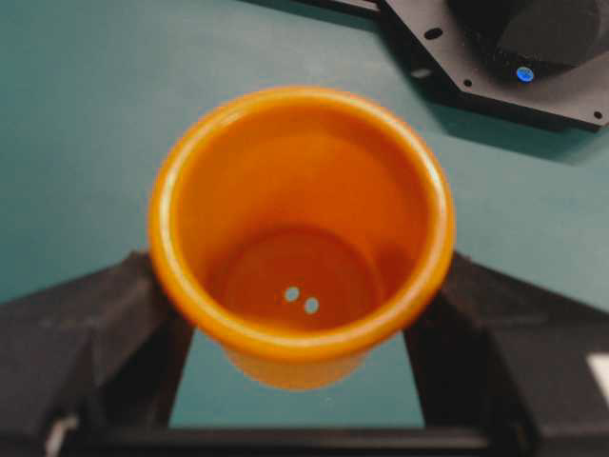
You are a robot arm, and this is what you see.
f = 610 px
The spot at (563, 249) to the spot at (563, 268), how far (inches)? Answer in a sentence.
The distance is about 0.4 inches.
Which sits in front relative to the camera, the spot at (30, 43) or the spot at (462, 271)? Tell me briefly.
Looks like the spot at (462, 271).
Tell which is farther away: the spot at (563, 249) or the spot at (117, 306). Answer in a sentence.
The spot at (563, 249) is deeper.
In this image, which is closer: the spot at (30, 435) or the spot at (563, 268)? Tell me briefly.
The spot at (30, 435), it seems.
